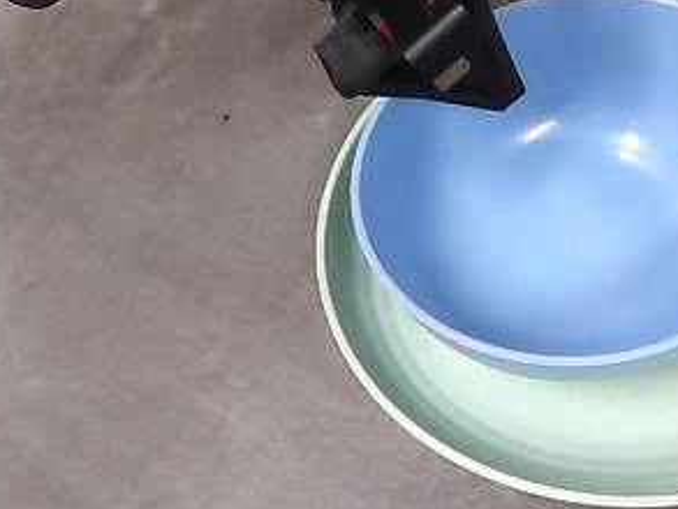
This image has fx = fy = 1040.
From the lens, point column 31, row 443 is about 38.7 centimeters away.
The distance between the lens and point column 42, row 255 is 42.9 centimeters.
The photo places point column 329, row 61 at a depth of 34.8 centimeters.
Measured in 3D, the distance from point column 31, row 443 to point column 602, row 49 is 25.2 centimeters.
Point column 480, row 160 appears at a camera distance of 40.3 centimeters.
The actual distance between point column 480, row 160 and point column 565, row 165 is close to 3.1 centimeters.
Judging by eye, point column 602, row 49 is 38.6 centimeters from the camera.
